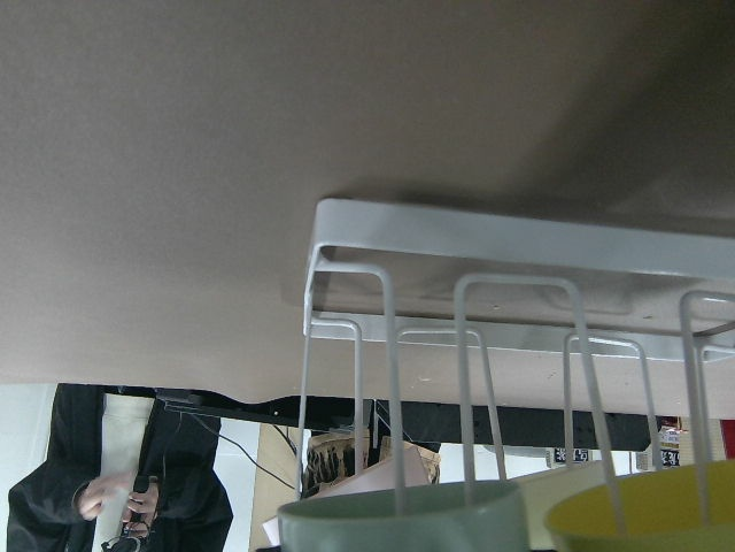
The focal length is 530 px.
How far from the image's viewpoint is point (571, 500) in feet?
0.57

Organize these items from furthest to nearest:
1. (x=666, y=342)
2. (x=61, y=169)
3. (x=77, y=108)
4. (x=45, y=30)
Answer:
1. (x=666, y=342)
2. (x=61, y=169)
3. (x=77, y=108)
4. (x=45, y=30)

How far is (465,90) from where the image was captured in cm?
10.9

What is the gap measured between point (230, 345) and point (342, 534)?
0.823ft

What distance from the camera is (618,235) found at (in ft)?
0.54

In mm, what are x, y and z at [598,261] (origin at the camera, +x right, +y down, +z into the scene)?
(69, -5, 161)

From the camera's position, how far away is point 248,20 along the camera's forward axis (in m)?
0.09

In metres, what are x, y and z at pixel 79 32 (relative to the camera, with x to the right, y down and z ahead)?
(-0.053, -0.045, 0.098)

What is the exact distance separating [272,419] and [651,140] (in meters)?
0.60

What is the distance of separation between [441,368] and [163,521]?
1219 millimetres

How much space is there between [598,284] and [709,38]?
13.9cm

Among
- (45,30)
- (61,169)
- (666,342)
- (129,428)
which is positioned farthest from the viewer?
(129,428)

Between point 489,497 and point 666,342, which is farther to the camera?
point 666,342

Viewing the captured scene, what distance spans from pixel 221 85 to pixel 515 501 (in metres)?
0.13

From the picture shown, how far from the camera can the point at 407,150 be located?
131 millimetres

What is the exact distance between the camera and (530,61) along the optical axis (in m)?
0.10

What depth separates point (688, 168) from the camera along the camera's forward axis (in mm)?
134

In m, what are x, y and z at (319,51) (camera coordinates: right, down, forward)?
(-0.009, -0.043, 0.101)

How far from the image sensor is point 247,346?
36.9 centimetres

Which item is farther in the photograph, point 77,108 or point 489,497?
point 489,497

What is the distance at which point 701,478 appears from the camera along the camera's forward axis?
0.17 m

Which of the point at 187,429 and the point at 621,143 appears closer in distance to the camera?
the point at 621,143

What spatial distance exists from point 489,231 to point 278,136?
6.8cm
